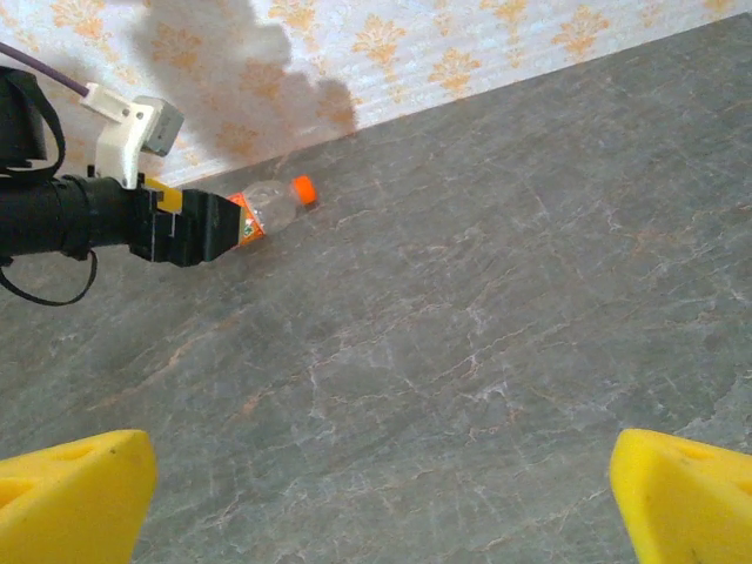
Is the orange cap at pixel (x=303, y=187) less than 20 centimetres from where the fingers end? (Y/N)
N
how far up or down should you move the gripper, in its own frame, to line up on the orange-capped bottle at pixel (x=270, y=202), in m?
Go 0.069 metres down.
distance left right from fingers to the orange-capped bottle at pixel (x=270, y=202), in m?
Roughly 0.117 metres to the left.
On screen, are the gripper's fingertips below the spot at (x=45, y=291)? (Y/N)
Y.
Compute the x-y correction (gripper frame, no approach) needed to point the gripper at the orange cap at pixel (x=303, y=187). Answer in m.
It's 0.084 metres to the left and 0.057 metres down.
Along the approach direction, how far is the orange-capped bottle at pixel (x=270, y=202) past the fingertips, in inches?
Something like 15.9 inches.
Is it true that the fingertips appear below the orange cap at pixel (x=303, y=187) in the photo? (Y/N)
Y.
